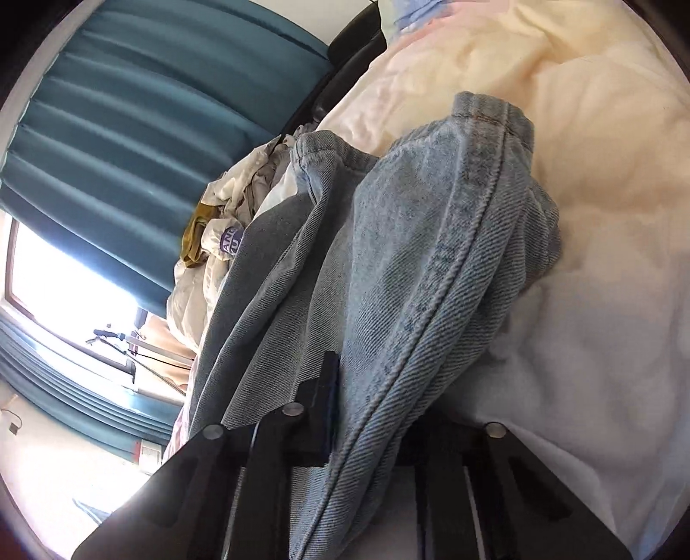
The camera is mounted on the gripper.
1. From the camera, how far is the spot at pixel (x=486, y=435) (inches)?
~2.5 in
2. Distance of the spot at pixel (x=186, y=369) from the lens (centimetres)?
~120.0 cm
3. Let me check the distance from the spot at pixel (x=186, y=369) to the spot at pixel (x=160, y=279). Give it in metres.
~0.508 m
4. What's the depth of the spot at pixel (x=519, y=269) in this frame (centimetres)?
~6.4 cm
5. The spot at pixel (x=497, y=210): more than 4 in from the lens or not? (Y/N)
N
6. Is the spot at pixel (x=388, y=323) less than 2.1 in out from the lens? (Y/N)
N
